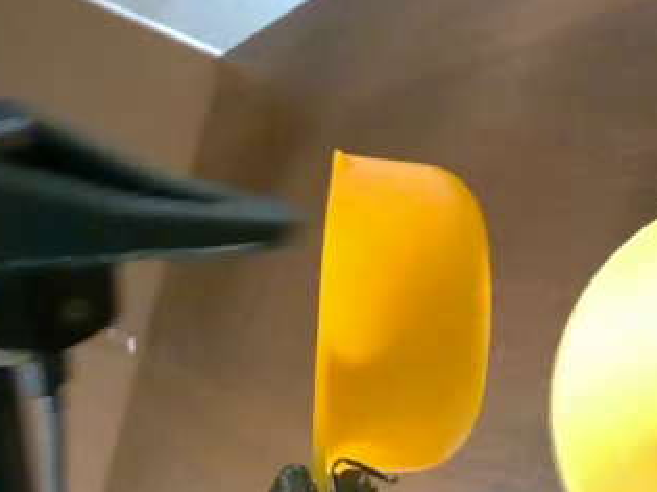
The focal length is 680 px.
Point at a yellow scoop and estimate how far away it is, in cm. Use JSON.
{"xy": [405, 276], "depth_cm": 10.1}
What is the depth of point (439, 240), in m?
0.103
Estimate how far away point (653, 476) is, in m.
0.224
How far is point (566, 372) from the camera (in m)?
0.231
